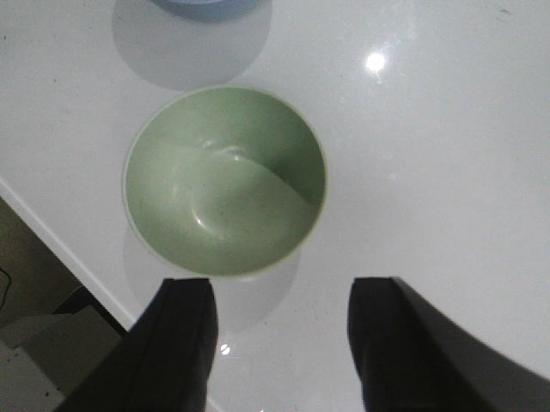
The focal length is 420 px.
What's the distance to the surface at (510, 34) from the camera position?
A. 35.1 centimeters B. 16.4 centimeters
A
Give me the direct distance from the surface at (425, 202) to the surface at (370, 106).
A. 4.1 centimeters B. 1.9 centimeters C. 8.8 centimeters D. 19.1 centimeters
C
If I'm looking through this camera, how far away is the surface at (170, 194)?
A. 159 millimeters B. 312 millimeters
B
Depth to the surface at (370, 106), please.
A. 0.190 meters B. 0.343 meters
B
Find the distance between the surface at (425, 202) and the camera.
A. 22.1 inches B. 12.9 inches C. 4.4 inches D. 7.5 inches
B
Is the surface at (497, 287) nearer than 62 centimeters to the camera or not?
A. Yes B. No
A
